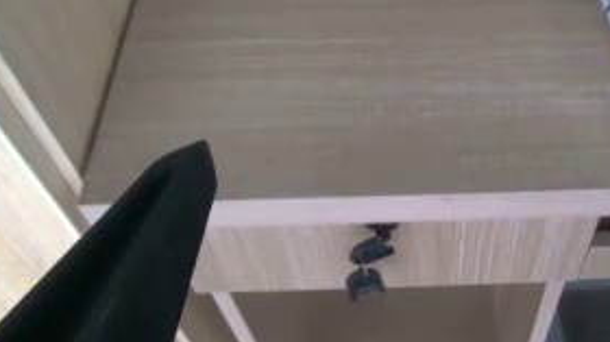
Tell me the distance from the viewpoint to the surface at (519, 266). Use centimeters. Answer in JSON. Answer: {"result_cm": 50.3}
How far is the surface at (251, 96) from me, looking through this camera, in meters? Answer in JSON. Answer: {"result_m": 0.476}
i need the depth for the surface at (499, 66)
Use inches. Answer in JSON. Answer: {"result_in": 18.4}
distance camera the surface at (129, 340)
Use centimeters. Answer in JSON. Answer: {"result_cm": 10.0}
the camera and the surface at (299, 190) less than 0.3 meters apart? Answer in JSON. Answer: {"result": false}
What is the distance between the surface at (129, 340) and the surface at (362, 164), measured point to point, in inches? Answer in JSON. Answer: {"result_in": 13.3}
